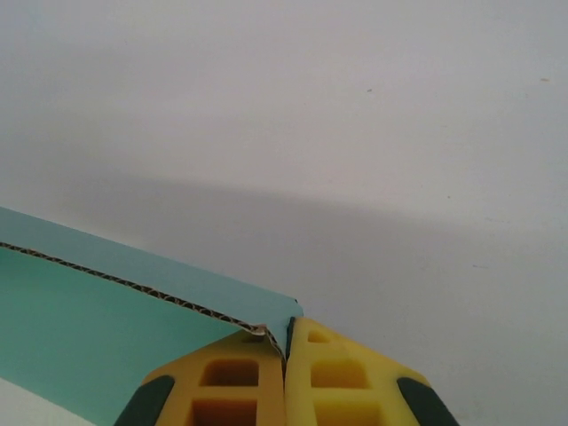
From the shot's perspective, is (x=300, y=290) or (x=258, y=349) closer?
(x=258, y=349)

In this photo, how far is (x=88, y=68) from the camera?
0.36 meters

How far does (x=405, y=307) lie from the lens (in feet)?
0.64

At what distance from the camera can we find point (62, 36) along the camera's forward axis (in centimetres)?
39.6

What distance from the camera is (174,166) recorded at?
273mm

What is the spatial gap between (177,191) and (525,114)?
0.26m

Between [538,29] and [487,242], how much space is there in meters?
0.20

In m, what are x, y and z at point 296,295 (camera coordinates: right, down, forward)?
(0.007, 0.050, 0.208)

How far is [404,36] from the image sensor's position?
0.988 ft

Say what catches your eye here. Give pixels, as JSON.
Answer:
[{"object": "card", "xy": [89, 328]}]

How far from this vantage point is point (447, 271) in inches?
7.89

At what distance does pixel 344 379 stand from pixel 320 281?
137 millimetres

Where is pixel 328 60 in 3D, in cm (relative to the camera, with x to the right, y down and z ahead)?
(3.8, -13.3, 30.2)

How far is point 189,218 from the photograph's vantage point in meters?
0.25

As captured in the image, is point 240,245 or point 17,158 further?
point 17,158

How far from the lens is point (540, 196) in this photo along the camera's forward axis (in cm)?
21.3

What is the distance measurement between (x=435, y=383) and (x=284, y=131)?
195mm

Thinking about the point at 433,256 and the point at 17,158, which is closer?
the point at 433,256
